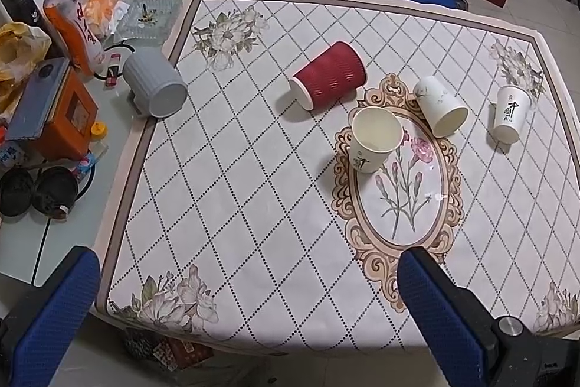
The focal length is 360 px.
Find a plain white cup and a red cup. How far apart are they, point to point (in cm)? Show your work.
Plain white cup: at (376, 129), depth ~ 48.7 cm
Red cup: at (337, 71), depth ~ 55.5 cm
Gap in the image plane ~ 10.3 cm
Depth gap = 55.5 - 48.7 = 6.8 cm
Total distance = sqrt(gap in the image plane**2 + depth gap**2) = sqrt(10.3**2 + 6.8**2) = 12.3 cm
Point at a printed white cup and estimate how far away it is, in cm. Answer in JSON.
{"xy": [514, 103], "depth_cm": 50.9}
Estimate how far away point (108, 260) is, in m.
0.490
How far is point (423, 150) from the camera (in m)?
0.546
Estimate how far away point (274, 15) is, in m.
0.737
